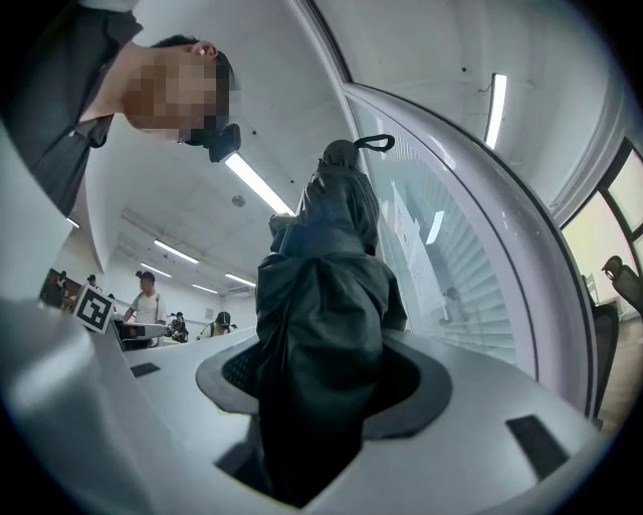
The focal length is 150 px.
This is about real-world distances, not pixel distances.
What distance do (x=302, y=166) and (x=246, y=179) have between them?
106.0cm

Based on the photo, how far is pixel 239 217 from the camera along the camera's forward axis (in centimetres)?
324.6

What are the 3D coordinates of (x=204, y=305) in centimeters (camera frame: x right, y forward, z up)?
(-536.4, 573.1, -235.8)

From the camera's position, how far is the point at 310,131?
69.65 inches

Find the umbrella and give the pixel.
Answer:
(325,302)

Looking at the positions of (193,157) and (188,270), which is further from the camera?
(188,270)

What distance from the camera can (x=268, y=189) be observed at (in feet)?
5.728

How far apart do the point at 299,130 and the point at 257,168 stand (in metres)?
0.948

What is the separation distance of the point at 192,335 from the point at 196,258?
361.2 cm

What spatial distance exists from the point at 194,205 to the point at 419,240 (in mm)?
3998

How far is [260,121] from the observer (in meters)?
1.569

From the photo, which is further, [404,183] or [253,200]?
[253,200]

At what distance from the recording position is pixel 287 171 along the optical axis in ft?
7.689

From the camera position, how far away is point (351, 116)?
771 millimetres

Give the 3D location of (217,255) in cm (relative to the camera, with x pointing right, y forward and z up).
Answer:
(-345.3, 445.3, -7.6)

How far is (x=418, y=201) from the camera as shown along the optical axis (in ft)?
1.327

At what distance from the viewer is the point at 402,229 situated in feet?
1.970

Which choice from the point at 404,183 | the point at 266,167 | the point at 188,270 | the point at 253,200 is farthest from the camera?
the point at 188,270
